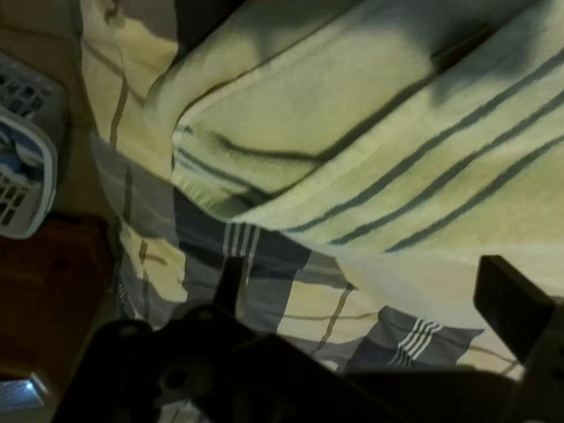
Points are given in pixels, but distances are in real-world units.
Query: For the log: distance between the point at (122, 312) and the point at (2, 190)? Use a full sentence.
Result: A straight line from the point at (122, 312) to the point at (2, 190) would be 33.5in long.
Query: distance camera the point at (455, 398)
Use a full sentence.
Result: The range from the camera to the point at (455, 398) is 3.4in.
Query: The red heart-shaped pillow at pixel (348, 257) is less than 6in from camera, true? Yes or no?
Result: I don't see a red heart-shaped pillow.
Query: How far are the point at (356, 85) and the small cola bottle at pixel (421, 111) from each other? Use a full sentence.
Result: I can't answer that: there isn't a small cola bottle in the photo.
